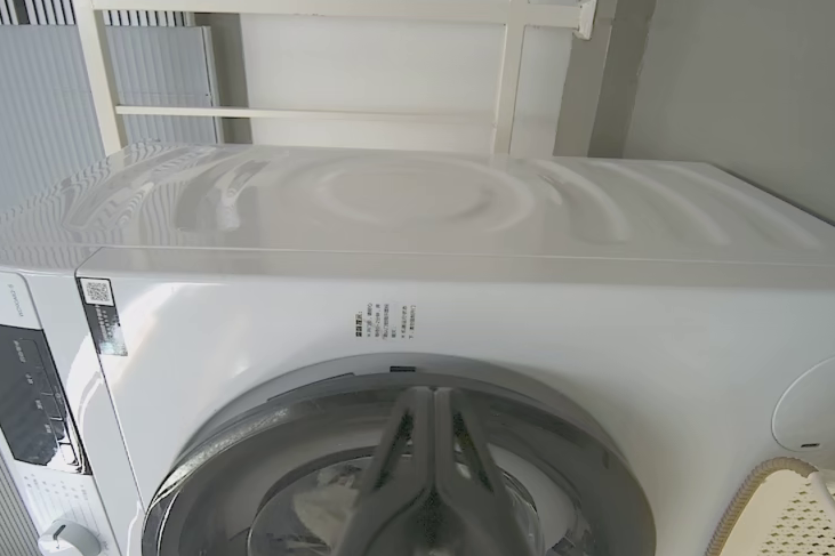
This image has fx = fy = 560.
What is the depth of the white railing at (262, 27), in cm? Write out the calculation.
Actual span ~ 88.8 cm
Edge pixels: (78, 27), (591, 27)
Apparent span = 591 - 78 = 513 px
Distance from the camera = focal length * actual span / apparent span = 560 * 88.8 / 513 = 96.9 cm
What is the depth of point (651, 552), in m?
0.487
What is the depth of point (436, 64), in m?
1.071
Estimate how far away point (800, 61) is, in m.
0.621
